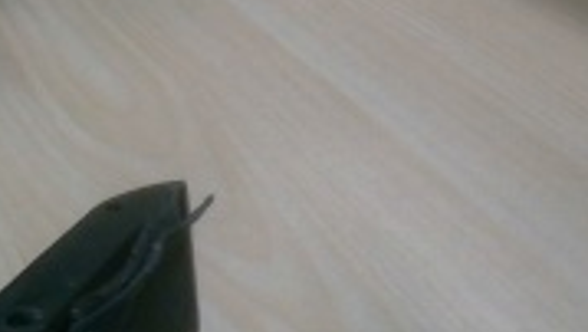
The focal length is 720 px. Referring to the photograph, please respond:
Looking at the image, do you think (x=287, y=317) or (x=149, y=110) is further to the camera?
(x=149, y=110)

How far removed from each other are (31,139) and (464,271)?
0.130 metres

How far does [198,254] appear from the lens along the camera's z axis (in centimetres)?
17.8

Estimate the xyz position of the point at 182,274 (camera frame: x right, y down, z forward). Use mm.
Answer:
(-14, 14, 94)

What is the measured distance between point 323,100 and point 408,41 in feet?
0.105

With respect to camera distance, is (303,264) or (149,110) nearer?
(303,264)

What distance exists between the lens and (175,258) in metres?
0.091

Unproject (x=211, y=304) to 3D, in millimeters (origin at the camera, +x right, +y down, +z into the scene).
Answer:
(-18, 32, 168)

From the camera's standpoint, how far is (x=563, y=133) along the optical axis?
0.175 m

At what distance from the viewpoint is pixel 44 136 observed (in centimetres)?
21.5

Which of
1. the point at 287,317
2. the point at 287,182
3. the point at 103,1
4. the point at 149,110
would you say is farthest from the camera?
the point at 103,1

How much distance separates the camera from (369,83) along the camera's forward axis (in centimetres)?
20.1

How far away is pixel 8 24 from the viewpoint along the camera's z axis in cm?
25.2

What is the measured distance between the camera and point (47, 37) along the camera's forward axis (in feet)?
0.798

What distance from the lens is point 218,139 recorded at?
200mm

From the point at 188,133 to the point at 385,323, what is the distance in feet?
0.266

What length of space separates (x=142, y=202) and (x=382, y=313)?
7.8 cm

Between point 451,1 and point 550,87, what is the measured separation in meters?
0.046

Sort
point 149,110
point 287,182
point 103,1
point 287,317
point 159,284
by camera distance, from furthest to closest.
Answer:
point 103,1, point 149,110, point 287,182, point 287,317, point 159,284

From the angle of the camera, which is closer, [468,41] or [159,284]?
[159,284]

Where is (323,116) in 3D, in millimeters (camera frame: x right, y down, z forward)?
(9, -13, 197)

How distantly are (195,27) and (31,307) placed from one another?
0.171 m

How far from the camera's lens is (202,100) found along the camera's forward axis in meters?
0.211
